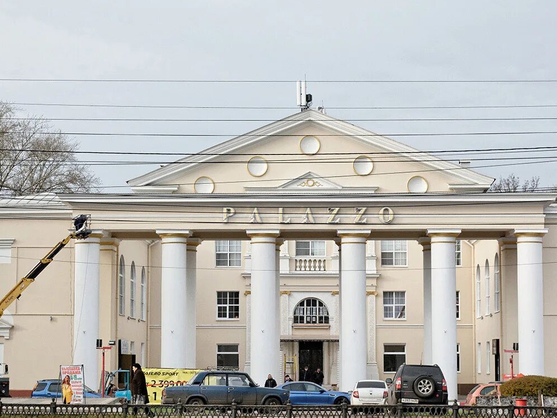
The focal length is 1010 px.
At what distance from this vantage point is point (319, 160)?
149ft

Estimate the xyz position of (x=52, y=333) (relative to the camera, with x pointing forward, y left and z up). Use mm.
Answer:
(48337, 10816, -5966)

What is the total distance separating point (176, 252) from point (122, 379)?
26.8 ft

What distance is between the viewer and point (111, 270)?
4884 centimetres

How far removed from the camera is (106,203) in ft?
147

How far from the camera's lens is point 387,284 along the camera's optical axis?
208 ft

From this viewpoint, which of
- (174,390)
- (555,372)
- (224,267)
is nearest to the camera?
(174,390)

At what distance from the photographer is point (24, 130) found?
63.0m

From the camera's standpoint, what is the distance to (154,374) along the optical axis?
36.3 meters

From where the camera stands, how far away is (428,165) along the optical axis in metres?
45.1

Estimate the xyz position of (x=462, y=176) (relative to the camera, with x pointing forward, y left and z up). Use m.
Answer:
(45.14, -8.26, 1.44)

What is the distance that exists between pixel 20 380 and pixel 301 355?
66.1ft

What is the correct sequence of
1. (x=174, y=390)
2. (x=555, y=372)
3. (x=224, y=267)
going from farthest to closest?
(x=224, y=267), (x=555, y=372), (x=174, y=390)

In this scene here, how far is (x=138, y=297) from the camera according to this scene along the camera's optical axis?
190 feet

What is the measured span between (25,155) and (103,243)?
55.4 ft

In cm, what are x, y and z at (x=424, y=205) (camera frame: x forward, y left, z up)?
(4478, -650, 14)

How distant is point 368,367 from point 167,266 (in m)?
20.9

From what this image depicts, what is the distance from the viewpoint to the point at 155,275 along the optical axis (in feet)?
203

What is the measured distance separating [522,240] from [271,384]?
43.7 feet

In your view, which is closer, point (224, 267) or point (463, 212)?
point (463, 212)

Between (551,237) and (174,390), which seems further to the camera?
(551,237)

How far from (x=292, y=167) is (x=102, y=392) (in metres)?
12.9

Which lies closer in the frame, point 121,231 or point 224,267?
point 121,231
